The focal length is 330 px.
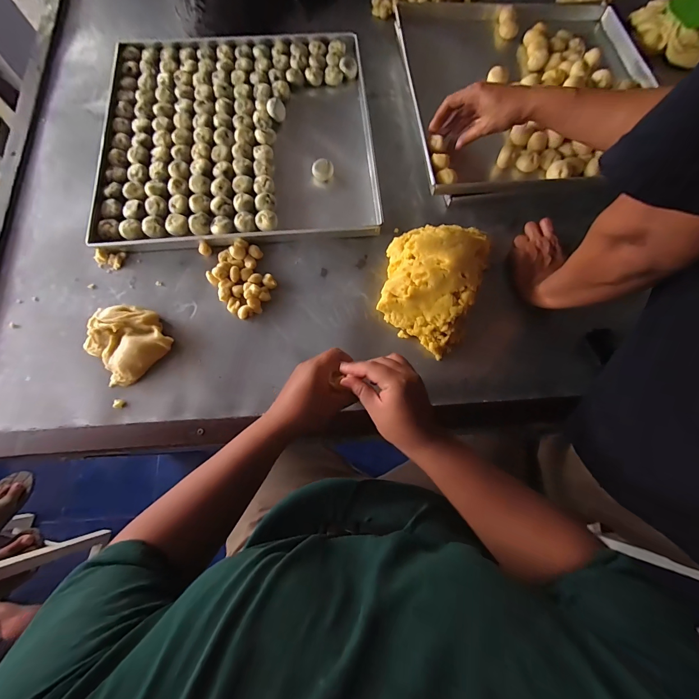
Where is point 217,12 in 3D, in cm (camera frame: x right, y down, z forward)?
(-27.2, -69.3, 68.6)

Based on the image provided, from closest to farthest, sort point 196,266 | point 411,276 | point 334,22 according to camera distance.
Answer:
point 411,276 → point 196,266 → point 334,22

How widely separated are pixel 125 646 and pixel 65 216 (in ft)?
2.23

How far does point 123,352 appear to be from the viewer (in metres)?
0.51

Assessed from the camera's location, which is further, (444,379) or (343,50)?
(343,50)

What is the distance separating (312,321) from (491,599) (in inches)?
16.72

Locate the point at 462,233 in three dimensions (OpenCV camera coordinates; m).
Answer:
(0.180, -0.185, 0.530)

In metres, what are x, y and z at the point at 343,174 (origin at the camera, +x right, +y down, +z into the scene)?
(-0.012, -0.348, 0.661)

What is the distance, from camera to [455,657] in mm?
195

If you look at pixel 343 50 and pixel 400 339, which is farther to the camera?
pixel 343 50

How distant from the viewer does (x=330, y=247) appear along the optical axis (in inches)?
23.76

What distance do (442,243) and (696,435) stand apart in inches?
14.63

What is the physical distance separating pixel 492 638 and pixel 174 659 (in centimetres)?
19.3

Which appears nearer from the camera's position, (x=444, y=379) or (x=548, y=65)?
(x=444, y=379)

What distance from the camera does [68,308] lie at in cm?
56.1

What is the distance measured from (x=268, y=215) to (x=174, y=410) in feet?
1.19

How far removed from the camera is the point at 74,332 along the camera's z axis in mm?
544

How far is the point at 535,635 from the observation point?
213 mm

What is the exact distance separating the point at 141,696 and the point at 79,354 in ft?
1.67

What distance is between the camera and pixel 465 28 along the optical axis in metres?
0.78

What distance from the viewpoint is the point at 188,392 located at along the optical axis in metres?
0.52

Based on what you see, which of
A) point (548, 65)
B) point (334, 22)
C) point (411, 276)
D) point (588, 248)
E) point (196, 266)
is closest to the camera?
point (588, 248)

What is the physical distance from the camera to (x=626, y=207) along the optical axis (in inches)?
11.86
